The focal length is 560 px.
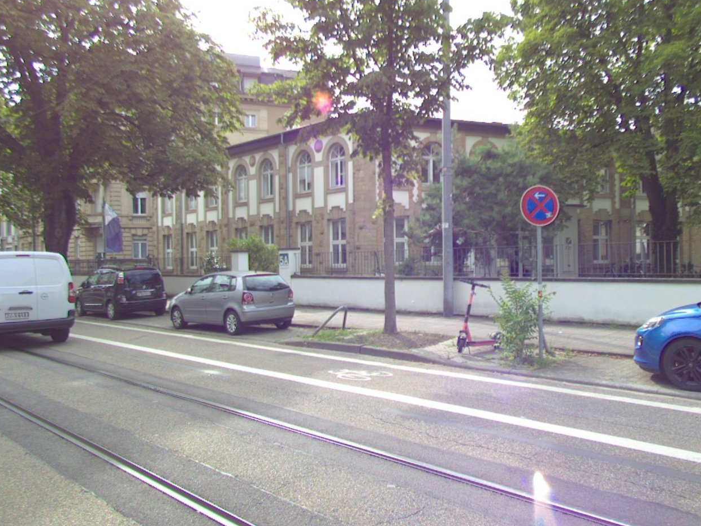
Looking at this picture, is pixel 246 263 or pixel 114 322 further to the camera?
pixel 246 263

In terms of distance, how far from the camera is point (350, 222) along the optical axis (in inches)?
1026

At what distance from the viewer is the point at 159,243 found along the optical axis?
129ft

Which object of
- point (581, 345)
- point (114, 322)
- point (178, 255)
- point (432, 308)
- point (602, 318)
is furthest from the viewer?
point (178, 255)

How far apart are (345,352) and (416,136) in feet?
13.5

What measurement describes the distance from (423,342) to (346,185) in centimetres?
1669

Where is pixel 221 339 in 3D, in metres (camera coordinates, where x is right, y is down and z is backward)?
(-2.89, 1.68, -12.94)

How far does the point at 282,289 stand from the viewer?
1369 cm

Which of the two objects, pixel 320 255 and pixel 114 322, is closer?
pixel 114 322

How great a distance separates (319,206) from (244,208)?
6463mm

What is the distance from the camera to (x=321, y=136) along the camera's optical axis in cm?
1178

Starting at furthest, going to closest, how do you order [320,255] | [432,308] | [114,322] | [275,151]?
[275,151], [320,255], [114,322], [432,308]

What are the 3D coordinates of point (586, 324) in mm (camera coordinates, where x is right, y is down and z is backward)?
(5158, 1312, -12035)

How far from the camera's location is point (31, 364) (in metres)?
9.38

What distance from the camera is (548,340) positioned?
10196mm

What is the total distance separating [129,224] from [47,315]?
4001 centimetres

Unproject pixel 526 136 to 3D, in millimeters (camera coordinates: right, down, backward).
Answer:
(6399, -4473, -20067)

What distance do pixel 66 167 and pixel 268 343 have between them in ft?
50.7

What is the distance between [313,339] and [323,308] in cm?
633

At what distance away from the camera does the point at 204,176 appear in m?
19.7

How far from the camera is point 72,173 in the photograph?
2388 cm

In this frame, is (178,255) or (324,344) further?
(178,255)

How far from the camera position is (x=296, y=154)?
2880 centimetres
